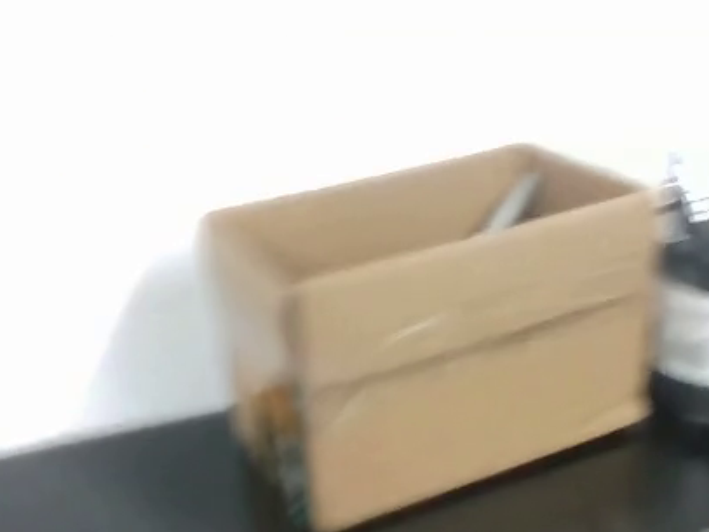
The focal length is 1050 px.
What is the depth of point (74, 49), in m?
0.522
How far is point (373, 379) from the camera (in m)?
0.468
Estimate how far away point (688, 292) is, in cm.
55.1
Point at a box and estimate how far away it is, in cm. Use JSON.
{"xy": [460, 363], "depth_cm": 48.9}
